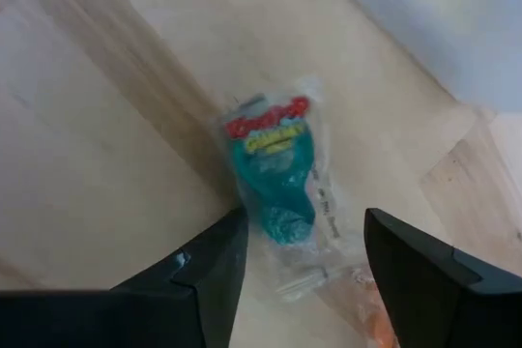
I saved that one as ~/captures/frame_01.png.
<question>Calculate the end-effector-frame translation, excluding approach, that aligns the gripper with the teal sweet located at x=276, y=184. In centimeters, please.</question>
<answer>1.3 cm to the left, 1.7 cm up.</answer>
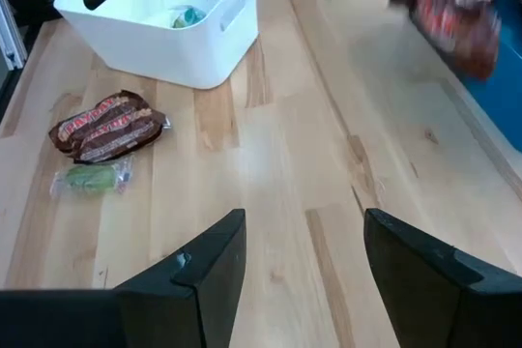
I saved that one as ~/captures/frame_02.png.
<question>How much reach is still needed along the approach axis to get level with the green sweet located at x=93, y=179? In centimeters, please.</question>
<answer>17.2 cm.</answer>
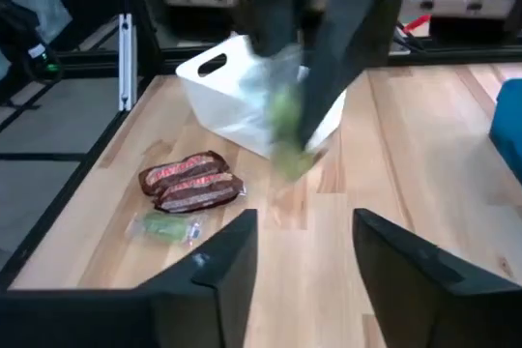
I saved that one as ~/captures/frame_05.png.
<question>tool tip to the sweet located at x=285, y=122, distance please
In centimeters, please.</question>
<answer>3.9 cm.</answer>
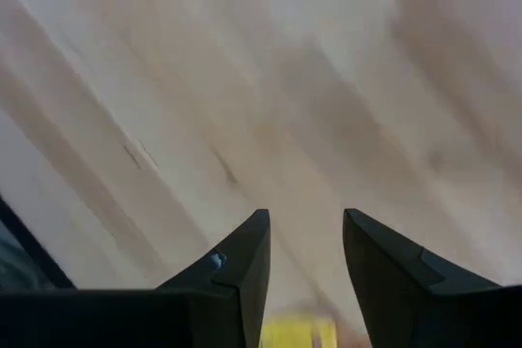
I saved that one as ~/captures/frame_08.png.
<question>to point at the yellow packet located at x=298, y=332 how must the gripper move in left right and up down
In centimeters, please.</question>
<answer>0.2 cm to the left, 11.4 cm down.</answer>
